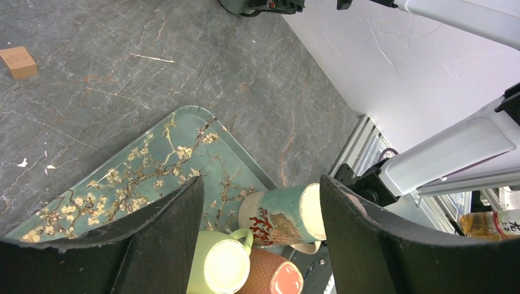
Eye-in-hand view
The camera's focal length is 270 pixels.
If y grows downward from the top of the photo, does the red dotted mug at column 275, row 275 have a smaller y than the teal coral-print mug at column 287, row 215?
[1] yes [2] no
2

Is nudging the green mug at column 223, row 264 to the left in the camera frame the way to close the gap between it and the gripper?
[1] no [2] yes
1

